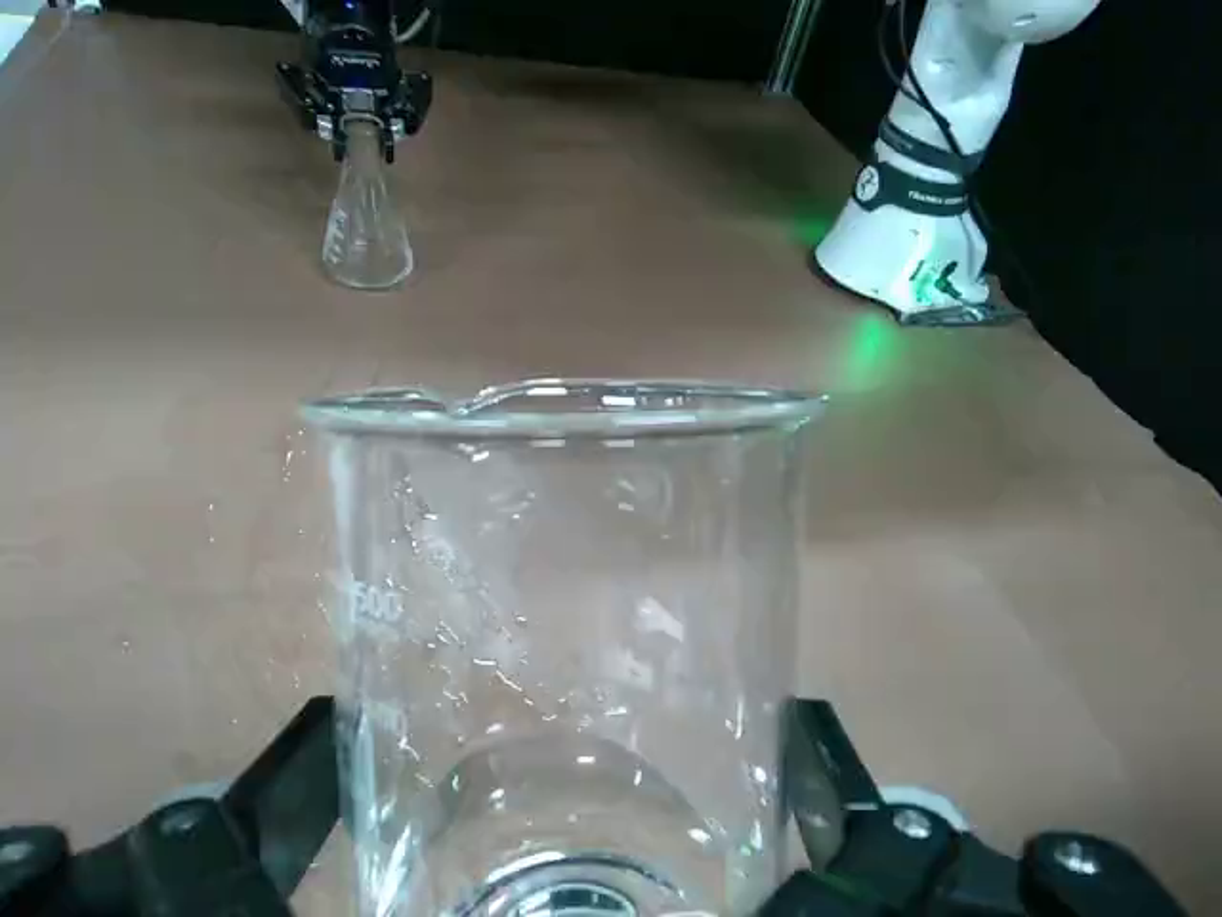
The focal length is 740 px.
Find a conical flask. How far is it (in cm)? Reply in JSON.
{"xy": [367, 249], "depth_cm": 72.5}
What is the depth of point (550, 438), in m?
0.160
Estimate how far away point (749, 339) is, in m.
0.781
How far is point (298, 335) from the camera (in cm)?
65.4
